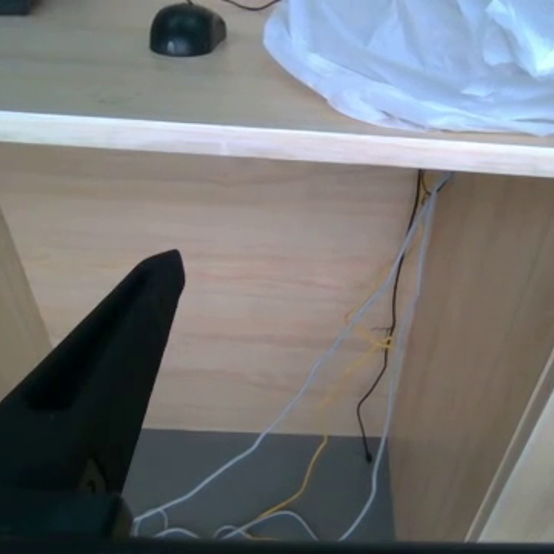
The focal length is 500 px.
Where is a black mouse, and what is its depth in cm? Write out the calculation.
Pixel: (186, 25)
Opposite edges: (151, 30), (225, 30)
Span in pixels = 225 - 151 = 74 px
Physical span: about 6.4 cm
Distance from the camera = focal length * physical span / span in pixels = 500 * 6.4 / 74 = 43.2 cm
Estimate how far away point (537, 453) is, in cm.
48.5
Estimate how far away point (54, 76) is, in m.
0.34
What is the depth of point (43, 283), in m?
0.96
